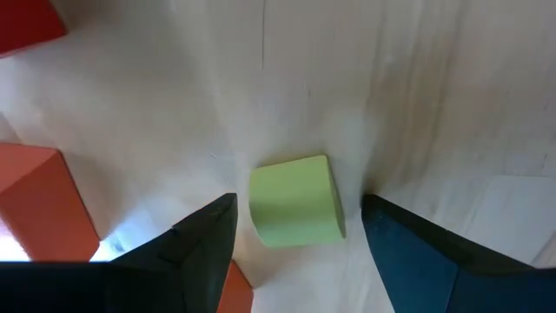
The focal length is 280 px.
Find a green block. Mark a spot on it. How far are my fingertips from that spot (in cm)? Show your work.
Where the fingertips would meet: at (305, 208), depth ≈ 11.0 cm
Green block: at (294, 200), depth ≈ 9.1 cm
Ahead = object depth - fingertip depth = 9.1 - 11.0 = -1.9 cm
Right of the fingertips ≈ -0.5 cm
Down from the fingertips ≈ -0.6 cm
Straight-line distance = √(ahead² + right² + down²) = √((-1.9)² + (-0.5)² + (-0.6)²) = 2.1 cm
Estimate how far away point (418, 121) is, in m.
0.087
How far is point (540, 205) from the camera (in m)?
0.098
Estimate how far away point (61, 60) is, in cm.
9.1
